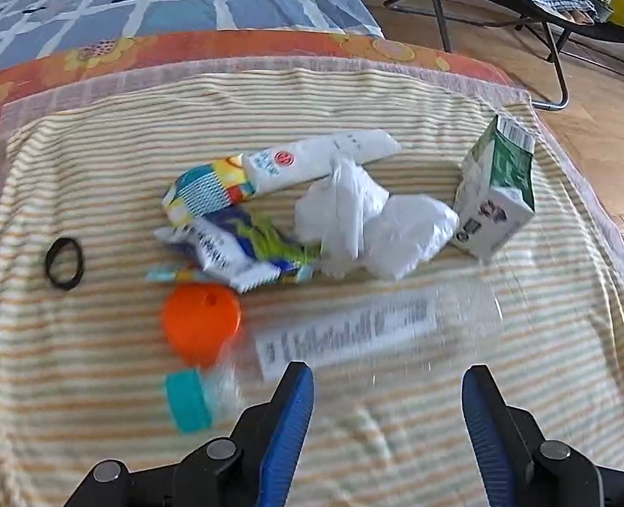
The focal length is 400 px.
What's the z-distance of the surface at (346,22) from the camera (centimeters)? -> It's 54.8 centimeters away.
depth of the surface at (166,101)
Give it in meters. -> Its depth is about 0.338 meters.
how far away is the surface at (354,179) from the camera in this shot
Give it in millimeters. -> Around 227 millimeters.
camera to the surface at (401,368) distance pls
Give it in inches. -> Roughly 9.2 inches from the viewpoint.
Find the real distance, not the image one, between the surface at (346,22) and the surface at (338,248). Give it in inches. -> 18.9 inches or so.
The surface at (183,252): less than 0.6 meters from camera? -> Yes.
